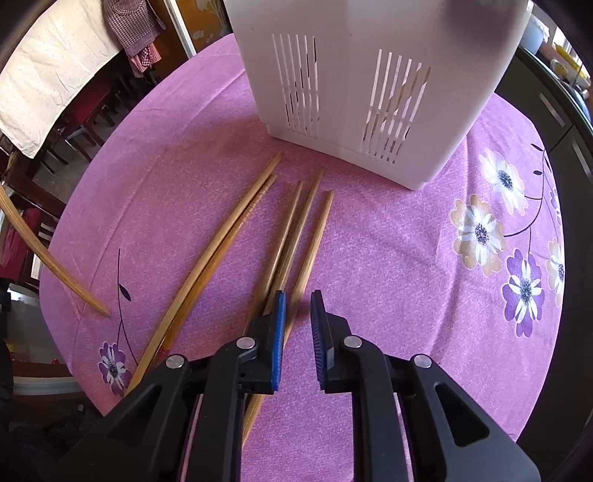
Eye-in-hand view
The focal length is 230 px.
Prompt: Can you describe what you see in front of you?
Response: I'm looking down at a round table with a purple cloth that has flowers printed on it. Several thin wooden sticks lie on the cloth near my open gripper, and a white plastic container with slots stands at the far side. Around the table I can see another table with a pale cover, some dark red seats and dark cabinets.

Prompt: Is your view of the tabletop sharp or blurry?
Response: Fairly sharp

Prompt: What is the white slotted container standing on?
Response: The round, cloth-covered table

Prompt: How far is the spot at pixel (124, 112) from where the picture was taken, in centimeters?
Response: Depth: 145.0 cm.

